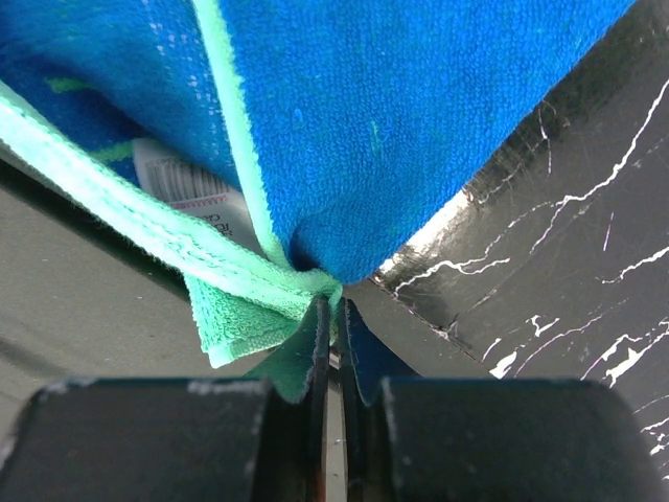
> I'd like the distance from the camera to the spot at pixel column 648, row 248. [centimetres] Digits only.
15.0
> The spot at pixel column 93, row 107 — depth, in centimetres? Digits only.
11.3
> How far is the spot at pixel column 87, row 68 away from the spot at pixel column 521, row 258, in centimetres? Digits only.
14.6
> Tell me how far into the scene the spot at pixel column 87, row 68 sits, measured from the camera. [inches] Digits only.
4.2
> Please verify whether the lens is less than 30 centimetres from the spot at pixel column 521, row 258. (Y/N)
Y
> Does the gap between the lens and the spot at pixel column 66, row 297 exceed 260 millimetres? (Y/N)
N
